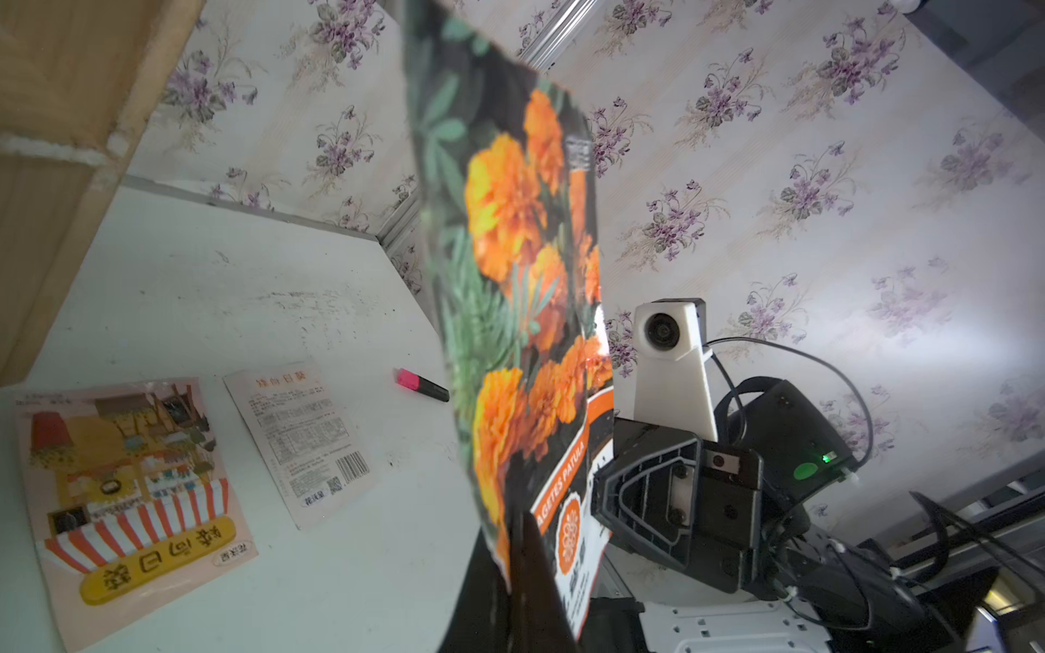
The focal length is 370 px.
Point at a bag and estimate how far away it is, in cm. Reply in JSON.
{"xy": [520, 254], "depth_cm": 7.9}
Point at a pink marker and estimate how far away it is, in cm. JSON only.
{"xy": [422, 383], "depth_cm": 61.2}
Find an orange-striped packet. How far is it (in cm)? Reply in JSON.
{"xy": [130, 480], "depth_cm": 28.7}
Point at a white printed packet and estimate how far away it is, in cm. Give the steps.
Position in the image: (305, 441)
Edge pixels: (270, 368), (340, 506)
Apparent span = sqrt((340 - 270)^2 + (506 - 368)^2) = 155 px
Physical span ≈ 17.4 cm
Depth = focal length * physical span / apparent span = 370 * 17.4 / 155 = 41.5 cm
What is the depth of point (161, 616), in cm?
25.8
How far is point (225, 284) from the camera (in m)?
0.461
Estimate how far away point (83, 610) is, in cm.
23.4
